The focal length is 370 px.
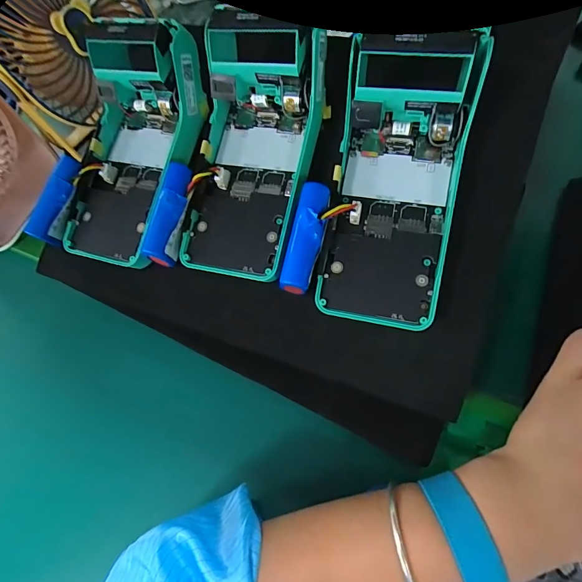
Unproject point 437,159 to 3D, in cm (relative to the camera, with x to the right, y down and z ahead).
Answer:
(9.5, -8.6, 24.2)

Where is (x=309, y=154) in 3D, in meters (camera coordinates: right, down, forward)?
(0.013, -0.095, 0.257)

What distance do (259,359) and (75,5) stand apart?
0.347m

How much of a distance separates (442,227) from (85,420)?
2.559 feet

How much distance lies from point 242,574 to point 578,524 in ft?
0.537

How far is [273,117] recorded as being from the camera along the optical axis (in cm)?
27.4

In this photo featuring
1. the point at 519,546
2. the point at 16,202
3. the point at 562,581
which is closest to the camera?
the point at 519,546

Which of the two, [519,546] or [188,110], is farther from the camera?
[188,110]

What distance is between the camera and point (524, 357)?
26.4 centimetres

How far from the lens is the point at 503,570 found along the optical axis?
179mm

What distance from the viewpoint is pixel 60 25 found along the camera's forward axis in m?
0.320

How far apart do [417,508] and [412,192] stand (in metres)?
0.186

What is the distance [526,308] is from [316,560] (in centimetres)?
22.4

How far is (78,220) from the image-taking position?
0.950ft

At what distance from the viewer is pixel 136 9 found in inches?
15.29

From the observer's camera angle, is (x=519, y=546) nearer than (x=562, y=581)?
Yes

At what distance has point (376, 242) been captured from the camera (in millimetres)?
239

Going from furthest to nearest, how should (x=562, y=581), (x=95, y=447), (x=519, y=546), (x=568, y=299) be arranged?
(x=95, y=447) → (x=568, y=299) → (x=562, y=581) → (x=519, y=546)

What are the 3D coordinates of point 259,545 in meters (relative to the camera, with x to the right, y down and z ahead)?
(-0.017, 0.135, 0.196)

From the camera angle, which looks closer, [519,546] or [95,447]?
[519,546]

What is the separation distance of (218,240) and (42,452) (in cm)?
73.3

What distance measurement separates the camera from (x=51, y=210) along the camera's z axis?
0.931 ft

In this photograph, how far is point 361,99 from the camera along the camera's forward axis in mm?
219
